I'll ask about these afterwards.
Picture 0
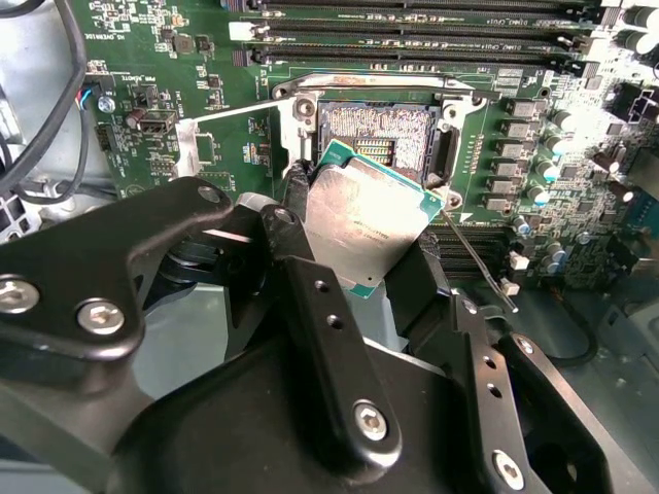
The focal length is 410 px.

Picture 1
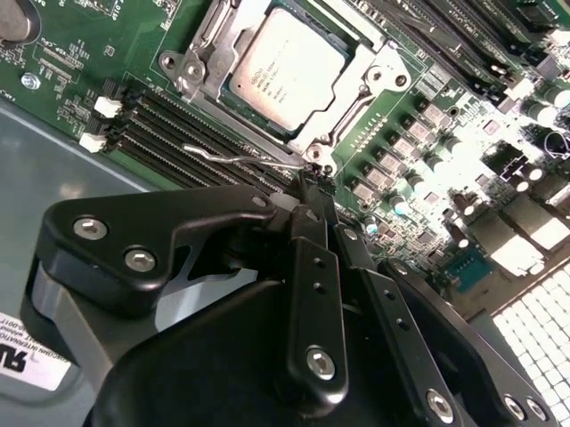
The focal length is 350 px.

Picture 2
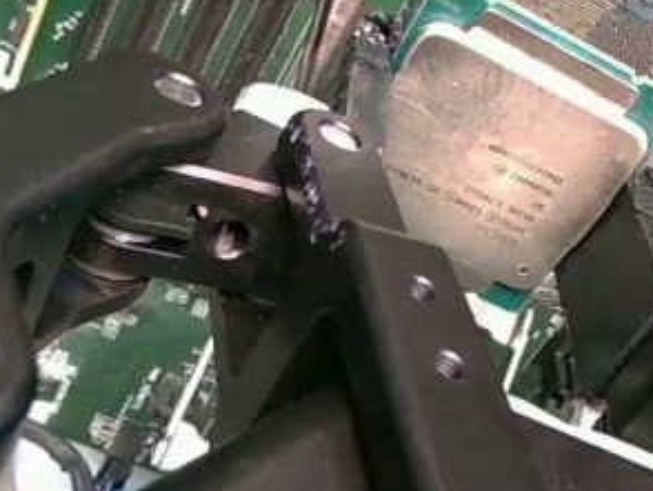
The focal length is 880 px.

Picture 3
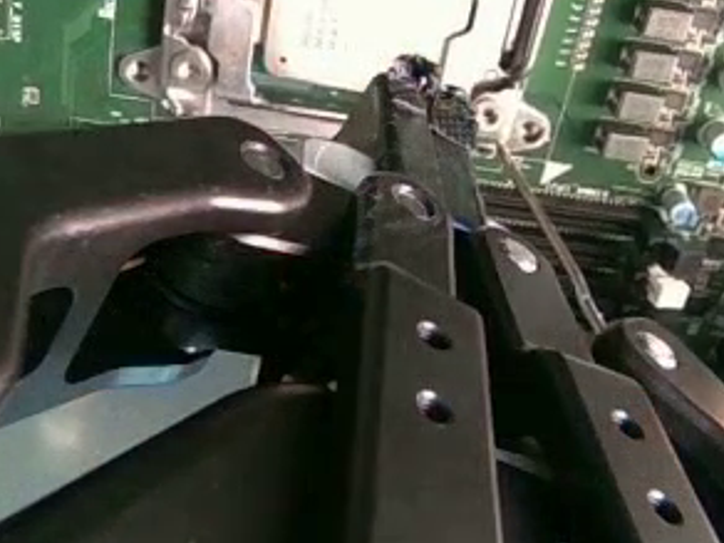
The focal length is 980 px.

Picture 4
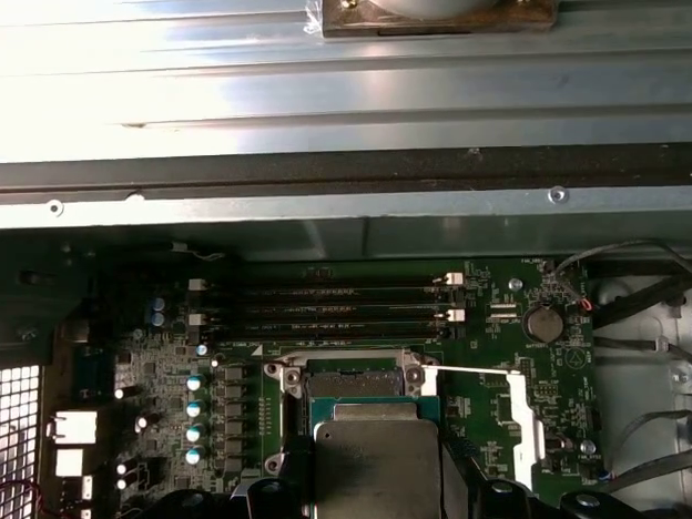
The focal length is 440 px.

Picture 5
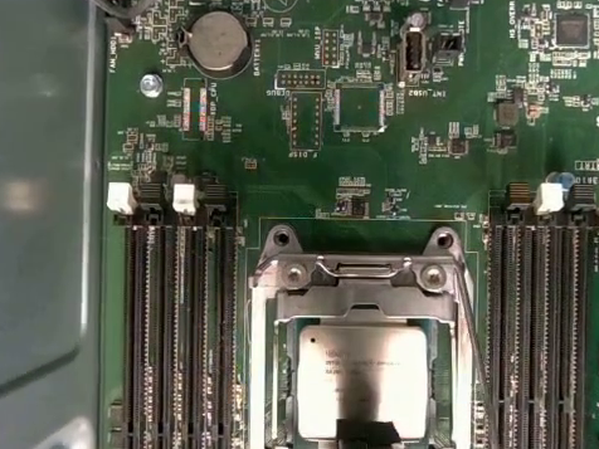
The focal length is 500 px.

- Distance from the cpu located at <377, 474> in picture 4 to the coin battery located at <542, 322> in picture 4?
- The segment joining the coin battery located at <542, 322> in picture 4 and the cpu located at <377, 474> in picture 4 has a length of 15.7 centimeters.
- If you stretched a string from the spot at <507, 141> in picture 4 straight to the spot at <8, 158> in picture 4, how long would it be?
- A string stretched from the spot at <507, 141> in picture 4 to the spot at <8, 158> in picture 4 would measure 34.3 centimeters.
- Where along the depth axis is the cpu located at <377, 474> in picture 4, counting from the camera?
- The range from the camera to the cpu located at <377, 474> in picture 4 is 14.0 centimeters.
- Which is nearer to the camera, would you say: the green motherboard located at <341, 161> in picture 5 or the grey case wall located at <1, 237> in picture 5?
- In the comparison between the green motherboard located at <341, 161> in picture 5 and the grey case wall located at <1, 237> in picture 5, the closer to the camera is the grey case wall.
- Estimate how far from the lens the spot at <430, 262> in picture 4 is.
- Measured from the camera, the spot at <430, 262> in picture 4 is 26.4 centimeters away.
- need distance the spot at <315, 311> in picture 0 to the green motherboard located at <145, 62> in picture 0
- From the spot at <315, 311> in picture 0 to the green motherboard located at <145, 62> in picture 0 it is 16.9 centimeters.
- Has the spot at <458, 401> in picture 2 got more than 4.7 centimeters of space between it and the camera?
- yep
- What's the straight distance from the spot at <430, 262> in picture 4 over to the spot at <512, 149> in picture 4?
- Measured point to point, the spot at <430, 262> in picture 4 and the spot at <512, 149> in picture 4 are 14.9 centimeters apart.
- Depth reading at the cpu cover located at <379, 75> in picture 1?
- The distance from the camera to the cpu cover located at <379, 75> in picture 1 is 16.1 centimeters.
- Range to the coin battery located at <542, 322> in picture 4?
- From the lens, the coin battery located at <542, 322> in picture 4 is about 25.3 centimeters away.
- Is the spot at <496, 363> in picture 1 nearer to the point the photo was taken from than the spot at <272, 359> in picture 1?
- nope
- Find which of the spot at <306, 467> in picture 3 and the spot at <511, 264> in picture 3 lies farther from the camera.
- Of the spot at <306, 467> in picture 3 and the spot at <511, 264> in picture 3, the more distant from the viewpoint is the spot at <511, 264> in picture 3.
